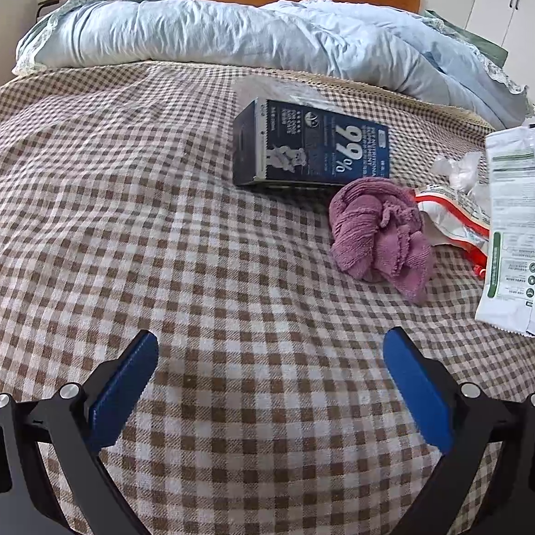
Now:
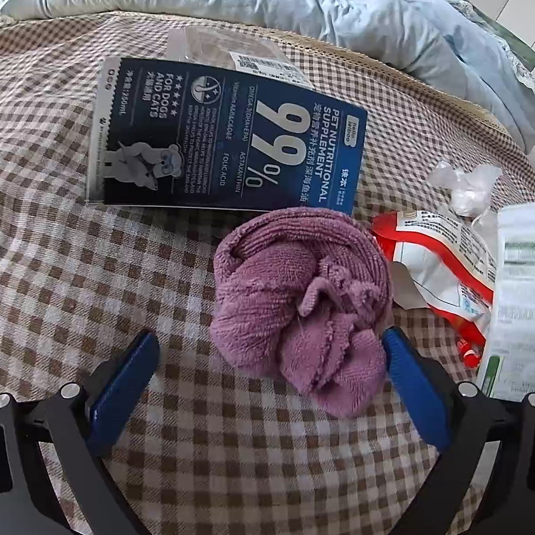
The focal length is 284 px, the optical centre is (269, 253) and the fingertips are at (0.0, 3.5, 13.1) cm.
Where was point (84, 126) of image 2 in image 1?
[201, 145]
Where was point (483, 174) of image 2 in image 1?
[470, 159]
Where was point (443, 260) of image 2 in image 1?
[449, 210]
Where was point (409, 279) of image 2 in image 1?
[430, 222]
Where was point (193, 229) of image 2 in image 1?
[299, 205]
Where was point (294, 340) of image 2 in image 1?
[381, 242]
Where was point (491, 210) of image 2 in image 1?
[479, 183]
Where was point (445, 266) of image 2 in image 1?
[452, 214]
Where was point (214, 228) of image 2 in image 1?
[311, 203]
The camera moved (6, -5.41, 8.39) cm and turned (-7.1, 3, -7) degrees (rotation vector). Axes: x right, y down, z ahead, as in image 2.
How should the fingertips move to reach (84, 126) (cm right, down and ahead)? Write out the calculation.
Same point in image 1: (201, 145)
Lens distortion: too large to triangulate
Depth by eye: about 14.2 cm
Right of the camera: about -12.1 cm
Down from the camera: about -8.3 cm
From the fingertips = (right, down, depth) - fingertips = (-12.1, -8.3, 14.2) - (0.0, 3.5, 13.1) = (-12.1, -11.8, 1.1) cm
If I closed now, would that point be between the fingertips? no
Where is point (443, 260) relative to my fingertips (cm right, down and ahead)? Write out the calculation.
Same point in image 1: (449, 210)
Lens distortion: too large to triangulate
Depth by eye: about 15.2 cm
Right of the camera: about 10.8 cm
Down from the camera: about 0.4 cm
From the fingertips = (right, down, depth) - fingertips = (10.8, 0.4, 15.2) - (0.0, 3.5, 13.1) = (10.8, -3.1, 2.1) cm
If I closed now, would that point be between the fingertips? no
